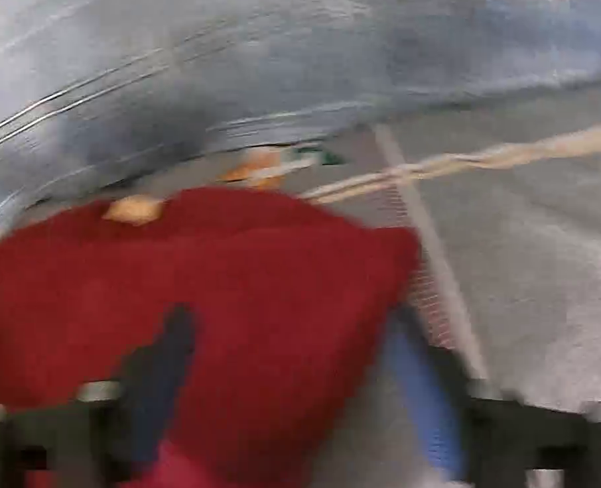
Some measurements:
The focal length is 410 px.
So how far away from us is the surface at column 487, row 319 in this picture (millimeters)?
158 mm
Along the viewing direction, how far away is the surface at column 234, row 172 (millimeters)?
331 mm
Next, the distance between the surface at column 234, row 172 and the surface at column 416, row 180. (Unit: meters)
0.153 m
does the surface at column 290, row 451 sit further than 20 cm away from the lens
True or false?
False
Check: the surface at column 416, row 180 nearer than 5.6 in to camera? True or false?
False
